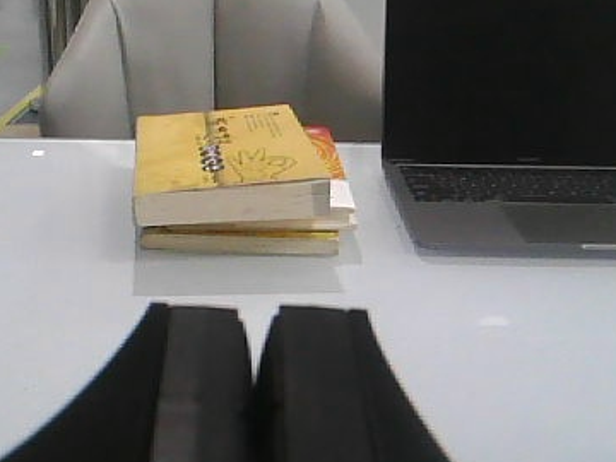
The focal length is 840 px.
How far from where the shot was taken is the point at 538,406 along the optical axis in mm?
482

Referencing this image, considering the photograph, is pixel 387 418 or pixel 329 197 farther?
pixel 329 197

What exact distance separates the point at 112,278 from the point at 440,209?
29.3 cm

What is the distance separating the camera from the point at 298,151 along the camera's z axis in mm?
666

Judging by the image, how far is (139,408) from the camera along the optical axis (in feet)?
0.292

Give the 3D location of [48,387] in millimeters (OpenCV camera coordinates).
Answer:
(-147, 89, 478)

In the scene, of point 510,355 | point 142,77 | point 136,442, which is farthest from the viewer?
point 142,77

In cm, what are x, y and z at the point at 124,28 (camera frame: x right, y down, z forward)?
(-25.5, -28.1, 113.6)

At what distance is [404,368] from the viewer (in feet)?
1.674

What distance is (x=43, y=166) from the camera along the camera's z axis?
0.830m

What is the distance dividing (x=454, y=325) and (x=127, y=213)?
1.016 feet

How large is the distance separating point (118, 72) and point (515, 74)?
1.822ft

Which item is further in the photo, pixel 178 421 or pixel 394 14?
pixel 394 14

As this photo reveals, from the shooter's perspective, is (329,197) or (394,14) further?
(394,14)

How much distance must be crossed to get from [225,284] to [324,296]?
7.2cm

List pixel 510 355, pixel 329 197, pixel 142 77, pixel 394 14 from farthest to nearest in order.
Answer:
pixel 142 77, pixel 394 14, pixel 329 197, pixel 510 355

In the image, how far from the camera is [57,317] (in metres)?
0.553

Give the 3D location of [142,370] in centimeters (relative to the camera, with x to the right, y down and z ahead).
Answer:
(-1.9, 1.6, 9.7)

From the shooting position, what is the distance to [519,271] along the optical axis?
0.644 m

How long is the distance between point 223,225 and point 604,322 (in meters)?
0.273

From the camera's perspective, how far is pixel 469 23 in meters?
0.825

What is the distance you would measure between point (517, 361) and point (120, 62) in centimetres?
78.9

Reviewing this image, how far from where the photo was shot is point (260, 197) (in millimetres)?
610
